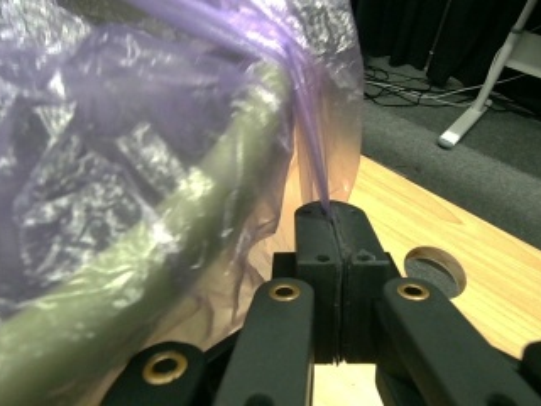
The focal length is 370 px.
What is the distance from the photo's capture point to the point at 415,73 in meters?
1.856

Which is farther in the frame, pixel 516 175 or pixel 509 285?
pixel 516 175

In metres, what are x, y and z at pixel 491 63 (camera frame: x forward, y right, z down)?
(1.611, 1.011, -0.640)

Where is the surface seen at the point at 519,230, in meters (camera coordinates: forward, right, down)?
(1.162, 0.828, 0.093)

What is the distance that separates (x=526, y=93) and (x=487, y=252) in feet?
5.746

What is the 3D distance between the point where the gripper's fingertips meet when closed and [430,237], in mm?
229

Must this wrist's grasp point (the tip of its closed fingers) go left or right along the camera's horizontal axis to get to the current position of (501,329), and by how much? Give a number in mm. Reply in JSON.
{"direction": "right", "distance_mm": 148}

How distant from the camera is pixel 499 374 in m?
0.047

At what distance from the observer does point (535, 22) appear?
139.4cm

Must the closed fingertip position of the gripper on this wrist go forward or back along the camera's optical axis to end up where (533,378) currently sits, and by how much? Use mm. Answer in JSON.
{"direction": "back", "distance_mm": 62}

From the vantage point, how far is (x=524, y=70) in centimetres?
141.3

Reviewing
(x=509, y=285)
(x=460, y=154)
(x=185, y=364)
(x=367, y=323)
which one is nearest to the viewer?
(x=185, y=364)

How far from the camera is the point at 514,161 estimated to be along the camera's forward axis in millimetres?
1411

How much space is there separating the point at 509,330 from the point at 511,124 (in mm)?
1693

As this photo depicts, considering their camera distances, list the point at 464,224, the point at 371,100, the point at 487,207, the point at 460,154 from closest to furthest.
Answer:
the point at 464,224 < the point at 487,207 < the point at 460,154 < the point at 371,100

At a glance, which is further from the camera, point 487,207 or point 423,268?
point 487,207

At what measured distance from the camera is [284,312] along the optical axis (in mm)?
63

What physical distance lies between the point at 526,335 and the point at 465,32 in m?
1.759

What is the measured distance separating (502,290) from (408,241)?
3.12 inches

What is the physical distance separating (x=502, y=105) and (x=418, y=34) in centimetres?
54.4

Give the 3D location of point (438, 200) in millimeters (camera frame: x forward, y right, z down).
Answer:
(337, 159, -2)

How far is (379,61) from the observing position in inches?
76.13

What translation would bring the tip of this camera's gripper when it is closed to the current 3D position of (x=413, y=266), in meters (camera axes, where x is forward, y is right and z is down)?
(0.185, 0.102, 0.046)

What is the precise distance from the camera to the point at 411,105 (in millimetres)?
1667

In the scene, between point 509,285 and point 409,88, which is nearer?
point 509,285

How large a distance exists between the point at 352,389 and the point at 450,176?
4.258 feet

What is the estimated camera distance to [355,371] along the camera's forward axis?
0.227 meters
